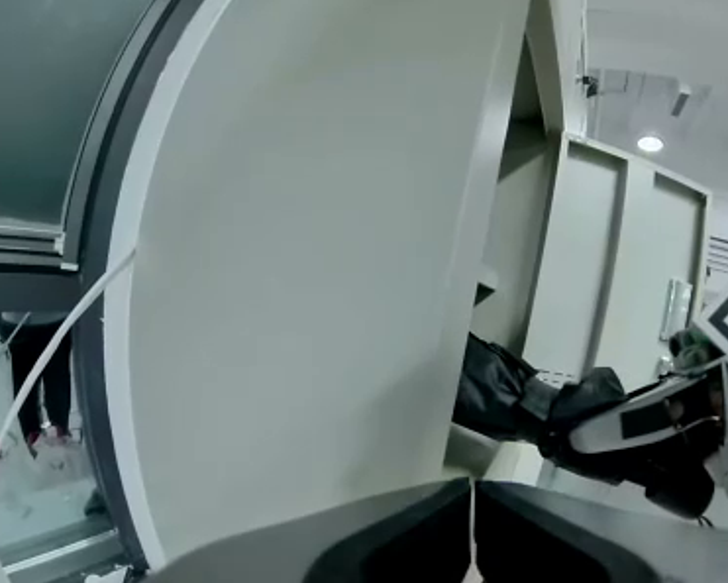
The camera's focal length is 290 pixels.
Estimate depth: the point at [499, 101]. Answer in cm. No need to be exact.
11 cm.
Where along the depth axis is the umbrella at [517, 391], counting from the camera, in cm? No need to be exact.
20 cm.
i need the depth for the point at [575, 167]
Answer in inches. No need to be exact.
12 in.
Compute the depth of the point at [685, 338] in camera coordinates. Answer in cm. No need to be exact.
14 cm.
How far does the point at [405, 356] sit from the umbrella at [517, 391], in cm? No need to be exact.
15 cm.
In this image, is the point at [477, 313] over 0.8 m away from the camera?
No.
